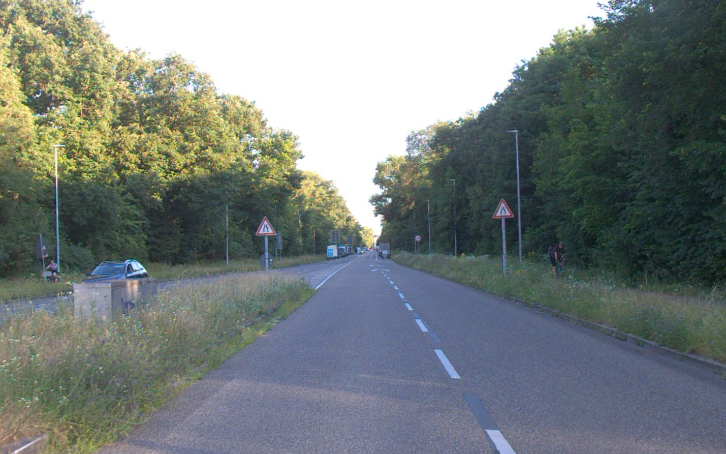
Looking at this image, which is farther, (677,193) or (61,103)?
(61,103)

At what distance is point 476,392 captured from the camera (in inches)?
362

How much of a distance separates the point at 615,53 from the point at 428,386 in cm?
1918

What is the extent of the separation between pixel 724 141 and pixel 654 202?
3.20m

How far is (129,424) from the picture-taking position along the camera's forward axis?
6635mm

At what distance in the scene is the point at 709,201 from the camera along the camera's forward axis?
1001 inches

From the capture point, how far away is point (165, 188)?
66774 mm

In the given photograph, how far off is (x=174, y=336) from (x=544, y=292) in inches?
586

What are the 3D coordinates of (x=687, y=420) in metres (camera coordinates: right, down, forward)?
(3.01, 1.71, 7.62)

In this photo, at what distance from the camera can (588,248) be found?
38.0 meters

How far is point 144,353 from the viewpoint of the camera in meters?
7.52

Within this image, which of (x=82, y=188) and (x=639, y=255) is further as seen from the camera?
(x=82, y=188)

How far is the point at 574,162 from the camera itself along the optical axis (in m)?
33.7

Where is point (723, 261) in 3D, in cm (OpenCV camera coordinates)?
(1078, 97, 2464)

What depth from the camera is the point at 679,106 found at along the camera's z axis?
88.6 ft

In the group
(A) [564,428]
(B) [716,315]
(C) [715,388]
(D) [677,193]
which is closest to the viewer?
(A) [564,428]

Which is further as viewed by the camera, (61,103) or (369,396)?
(61,103)

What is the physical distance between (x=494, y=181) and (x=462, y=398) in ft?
165

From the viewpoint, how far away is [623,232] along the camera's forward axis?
98.0ft

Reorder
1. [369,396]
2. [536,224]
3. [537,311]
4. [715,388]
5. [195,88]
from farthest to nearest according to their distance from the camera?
[195,88] > [536,224] > [537,311] > [715,388] > [369,396]

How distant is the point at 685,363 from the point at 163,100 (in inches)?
2680

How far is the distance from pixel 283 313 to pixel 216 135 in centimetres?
5914

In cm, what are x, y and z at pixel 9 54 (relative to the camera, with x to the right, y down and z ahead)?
(-2436, -1135, 5640)
